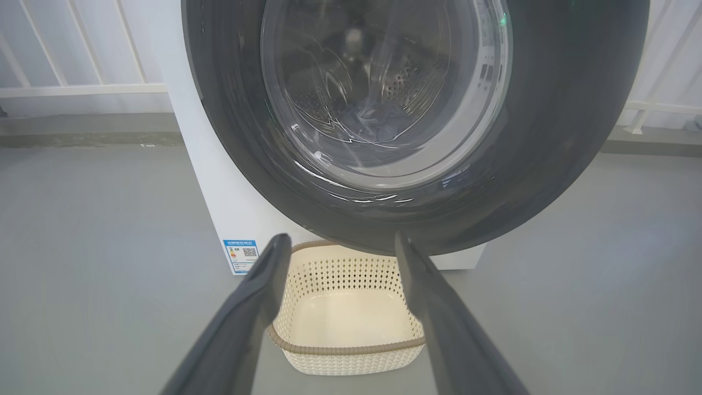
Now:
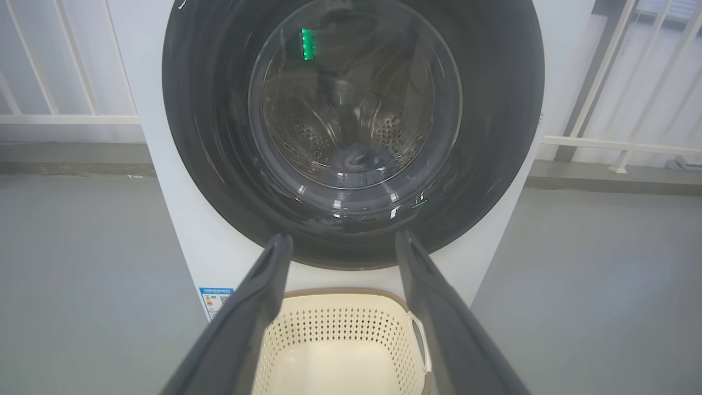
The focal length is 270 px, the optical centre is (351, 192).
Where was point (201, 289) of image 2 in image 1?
[225, 242]
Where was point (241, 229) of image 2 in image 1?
[261, 179]
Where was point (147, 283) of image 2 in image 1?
[170, 242]
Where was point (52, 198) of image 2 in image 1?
[70, 168]
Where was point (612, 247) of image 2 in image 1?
[623, 204]
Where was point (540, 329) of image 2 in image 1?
[548, 279]
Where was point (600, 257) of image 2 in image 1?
[610, 213]
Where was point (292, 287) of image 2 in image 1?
[309, 239]
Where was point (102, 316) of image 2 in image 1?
[131, 273]
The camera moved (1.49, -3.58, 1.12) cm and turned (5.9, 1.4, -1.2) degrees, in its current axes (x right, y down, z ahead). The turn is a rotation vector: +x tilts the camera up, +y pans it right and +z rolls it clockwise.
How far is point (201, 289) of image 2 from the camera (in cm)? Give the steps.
In image 1: (225, 242)
Lens distortion: small
With the camera's turn undone = (225, 242) rotated by (-5.9, -1.4, 1.2) degrees = (212, 269)
Disparity in y = 269 − 289 = -20 px
Pixels from centre = 269 − 192 = 77 px
Depth = (focal length × move down − pixels from centre × move ahead) ÷ disparity = (270 × (-3.58) − 77 × 1.12) ÷ (-20) = (-966.6 − 86.24) ÷ (-20) = -1052.84 ÷ (-20) = 52.6 cm
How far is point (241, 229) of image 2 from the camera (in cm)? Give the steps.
In image 1: (261, 179)
Lens distortion: small
With the camera's turn undone = (261, 179) rotated by (-5.9, -1.4, 1.2) degrees = (254, 205)
Disparity in y = 205 − 229 = -24 px
Pixels from centre = 205 − 192 = 13 px
Depth = (focal length × move down − pixels from centre × move ahead) ÷ disparity = (270 × (-3.58) − 13 × 1.12) ÷ (-24) = (-966.6 − 14.56) ÷ (-24) = -981.16 ÷ (-24) = 40.9 cm
